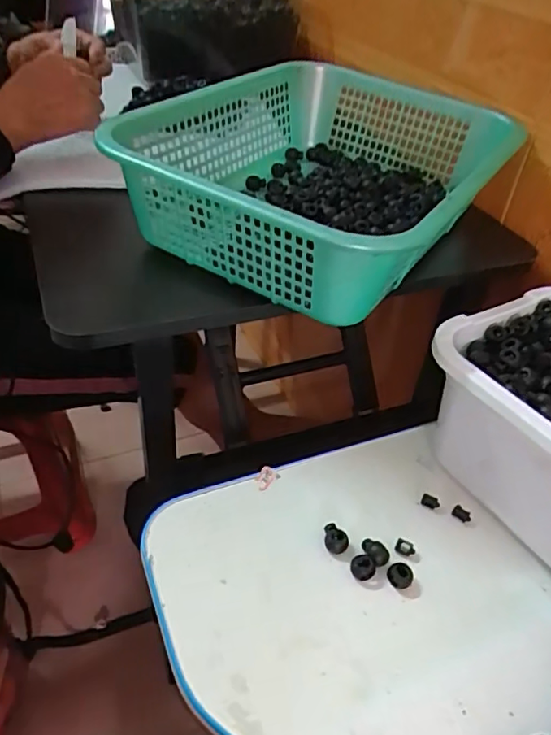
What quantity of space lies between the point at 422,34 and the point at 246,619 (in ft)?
3.026

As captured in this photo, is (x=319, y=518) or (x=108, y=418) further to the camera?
(x=108, y=418)

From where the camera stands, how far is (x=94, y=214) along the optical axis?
0.647 meters

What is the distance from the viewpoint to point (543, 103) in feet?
1.892

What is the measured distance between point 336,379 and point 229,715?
3.649ft

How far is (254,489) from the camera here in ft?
1.521

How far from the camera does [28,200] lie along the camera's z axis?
632 millimetres

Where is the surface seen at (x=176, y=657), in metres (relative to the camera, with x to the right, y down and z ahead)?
(-0.063, 0.185, 0.361)

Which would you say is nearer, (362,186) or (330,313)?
(330,313)

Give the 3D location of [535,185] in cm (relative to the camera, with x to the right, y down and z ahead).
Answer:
(27.9, -19.5, 60.6)

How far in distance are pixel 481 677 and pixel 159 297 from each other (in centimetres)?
40.6

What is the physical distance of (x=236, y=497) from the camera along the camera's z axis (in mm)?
456

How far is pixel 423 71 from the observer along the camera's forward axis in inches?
39.17

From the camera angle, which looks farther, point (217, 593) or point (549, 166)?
point (549, 166)

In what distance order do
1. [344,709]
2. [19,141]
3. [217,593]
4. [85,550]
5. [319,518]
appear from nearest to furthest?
1. [344,709]
2. [217,593]
3. [319,518]
4. [19,141]
5. [85,550]

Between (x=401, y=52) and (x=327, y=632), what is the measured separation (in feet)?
2.989

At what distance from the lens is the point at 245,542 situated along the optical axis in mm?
425

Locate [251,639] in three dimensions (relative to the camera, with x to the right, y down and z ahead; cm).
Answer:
(-1.6, 17.8, 37.1)

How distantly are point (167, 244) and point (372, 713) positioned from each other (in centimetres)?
40.3

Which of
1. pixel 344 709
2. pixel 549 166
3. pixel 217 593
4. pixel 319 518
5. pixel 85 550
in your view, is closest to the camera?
pixel 344 709

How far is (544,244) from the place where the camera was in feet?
2.001

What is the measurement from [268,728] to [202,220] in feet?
1.186

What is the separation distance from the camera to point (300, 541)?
0.426m
